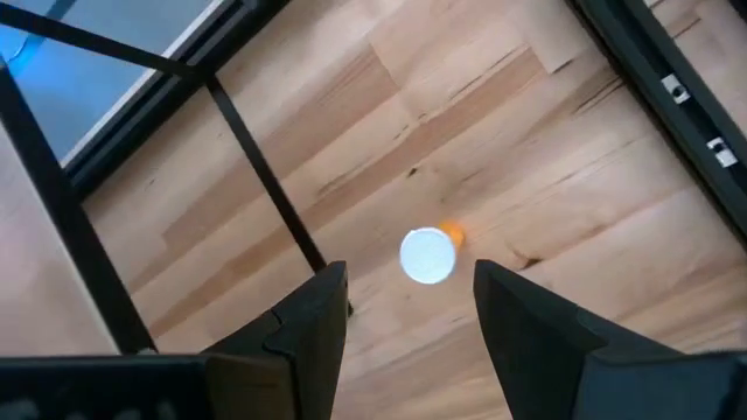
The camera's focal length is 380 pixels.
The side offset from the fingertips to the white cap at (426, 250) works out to 11 mm right.
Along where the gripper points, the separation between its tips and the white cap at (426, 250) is 66 mm.
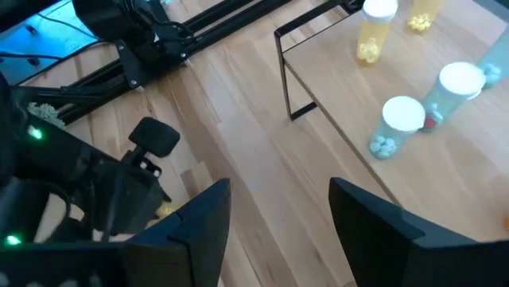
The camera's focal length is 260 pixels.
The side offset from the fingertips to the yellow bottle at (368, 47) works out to 92 mm right.
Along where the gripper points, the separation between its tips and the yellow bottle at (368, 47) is 164 mm.
